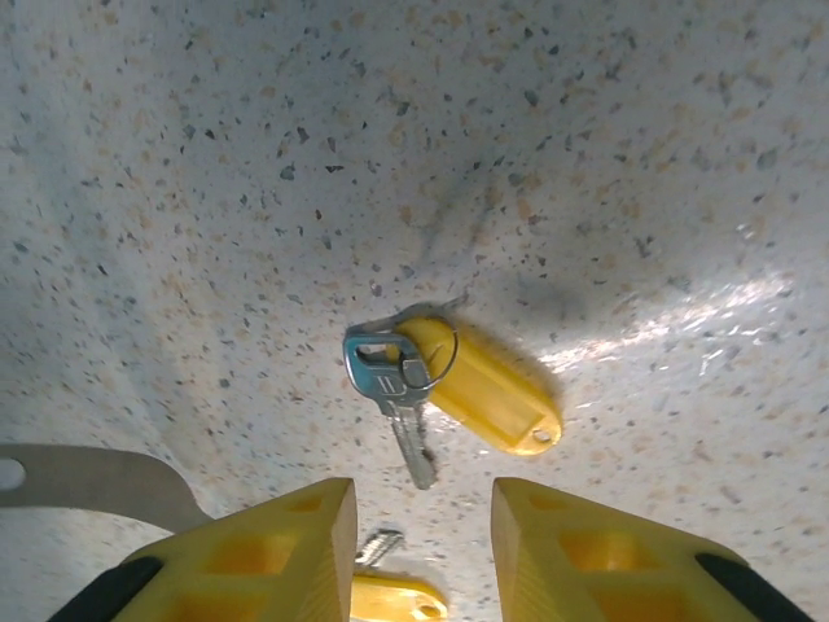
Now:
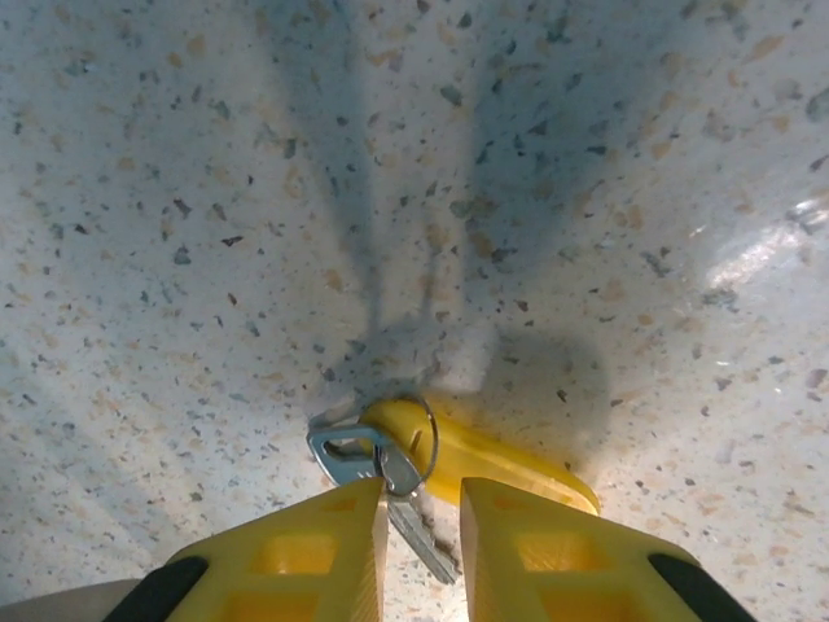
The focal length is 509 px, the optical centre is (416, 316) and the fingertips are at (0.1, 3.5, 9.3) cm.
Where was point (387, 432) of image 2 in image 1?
[413, 343]
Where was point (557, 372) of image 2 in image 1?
[554, 318]
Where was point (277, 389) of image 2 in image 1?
[330, 296]
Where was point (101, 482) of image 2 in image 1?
[140, 357]
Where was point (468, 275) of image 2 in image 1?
[508, 230]
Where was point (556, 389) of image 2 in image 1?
[550, 331]
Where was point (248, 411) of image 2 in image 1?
[298, 311]
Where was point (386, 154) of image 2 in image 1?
[473, 129]
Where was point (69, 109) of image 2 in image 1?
[237, 40]
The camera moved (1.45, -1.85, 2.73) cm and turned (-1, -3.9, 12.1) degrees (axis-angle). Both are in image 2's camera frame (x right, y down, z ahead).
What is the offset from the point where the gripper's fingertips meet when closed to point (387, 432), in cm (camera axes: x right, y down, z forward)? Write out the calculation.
In image 1: (413, 343)
Lens distortion: small
Without the rotation = (413, 343) rotated by (1, 3.9, -12.1) degrees = (452, 331)
Disparity in y = 331 − 432 = -101 px
Pixels from centre = 331 − 316 = 15 px
Depth = (focal length × move down − pixels from centre × move ahead) ÷ disparity = (509 × (-1.85) − 15 × 2.73) ÷ (-101) = (-941.65 − 40.95) ÷ (-101) = -982.6 ÷ (-101) = 9.7 cm
Right of the camera = (x − centre x) × depth ÷ focal length = (387 − 416) × 9.7 ÷ 509 = -0.6 cm
Down from the camera = (y − centre y) × depth ÷ focal length = (432 − 316) × 9.7 ÷ 509 = 2.2 cm
From the fingertips = (right, down, depth) − fingertips = (-0.6, 2.2, 9.7) − (0.1, 3.5, 9.3) = (-0.7, -1.3, 0.4) cm
If I closed now, would that point be between the fingertips? maybe
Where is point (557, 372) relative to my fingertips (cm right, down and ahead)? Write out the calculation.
In image 1: (554, 318)
Lens distortion: small
Without the rotation = (554, 318) rotated by (1, 3.9, -12.1) degrees = (588, 276)
Disparity in y = 276 − 372 = -96 px
Pixels from centre = 276 − 316 = -40 px
Depth = (focal length × move down − pixels from centre × move ahead) ÷ disparity = (509 × (-1.85) − (-40) × 2.73) ÷ (-96) = (-941.65 − (-109.2)) ÷ (-96) = -832.45 ÷ (-96) = 8.7 cm
Right of the camera = (x − centre x) × depth ÷ focal length = (557 − 416) × 8.7 ÷ 509 = 2.4 cm
Down from the camera = (y − centre y) × depth ÷ focal length = (372 − 316) × 8.7 ÷ 509 = 1.0 cm
From the fingertips = (right, down, depth) − fingertips = (2.4, 1.0, 8.7) − (0.1, 3.5, 9.3) = (2.3, -2.5, -0.6) cm
If I closed now, would that point be between the fingertips? no
